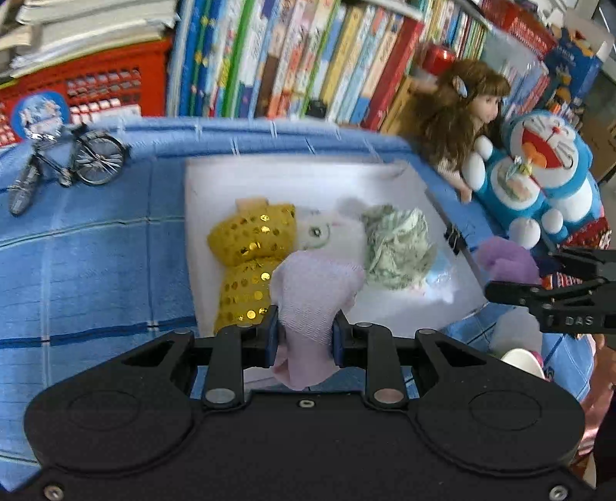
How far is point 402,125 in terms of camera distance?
48.7 centimetres

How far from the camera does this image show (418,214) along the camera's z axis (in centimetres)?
27.0

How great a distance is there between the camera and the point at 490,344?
273 mm

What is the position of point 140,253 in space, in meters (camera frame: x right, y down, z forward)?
(-0.150, 0.009, 0.229)

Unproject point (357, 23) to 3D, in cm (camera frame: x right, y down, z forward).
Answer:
(7.8, -33.9, 34.4)

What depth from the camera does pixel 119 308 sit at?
197 millimetres

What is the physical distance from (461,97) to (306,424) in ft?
1.657

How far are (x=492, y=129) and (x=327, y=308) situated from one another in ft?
1.710

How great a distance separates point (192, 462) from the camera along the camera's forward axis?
0.039 metres

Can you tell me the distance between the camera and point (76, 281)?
193 mm

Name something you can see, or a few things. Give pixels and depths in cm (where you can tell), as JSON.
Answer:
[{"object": "red basket", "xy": [77, 89]}, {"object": "white plush", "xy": [331, 231], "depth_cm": 25.5}, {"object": "green patterned cloth", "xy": [397, 243], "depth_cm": 26.4}, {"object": "toy bicycle", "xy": [66, 158], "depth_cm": 24.3}, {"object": "white tray", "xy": [308, 177], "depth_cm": 34.3}, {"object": "pale pink cloth", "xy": [314, 293], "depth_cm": 13.3}]

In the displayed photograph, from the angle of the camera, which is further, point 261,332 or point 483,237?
point 483,237

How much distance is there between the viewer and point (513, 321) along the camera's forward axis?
10.34 inches

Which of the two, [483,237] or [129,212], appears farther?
[483,237]

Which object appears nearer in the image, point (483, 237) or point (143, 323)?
point (143, 323)

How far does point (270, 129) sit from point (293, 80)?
0.093m

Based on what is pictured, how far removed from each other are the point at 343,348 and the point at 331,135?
0.402 metres

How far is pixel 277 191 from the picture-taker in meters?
0.315
